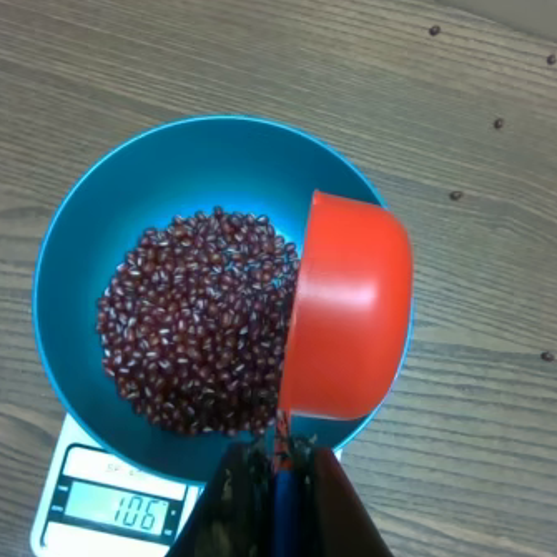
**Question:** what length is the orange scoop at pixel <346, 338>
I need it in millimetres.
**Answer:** 56

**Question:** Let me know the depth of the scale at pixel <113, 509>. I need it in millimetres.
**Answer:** 286

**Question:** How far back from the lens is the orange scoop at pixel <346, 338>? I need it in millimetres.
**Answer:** 127

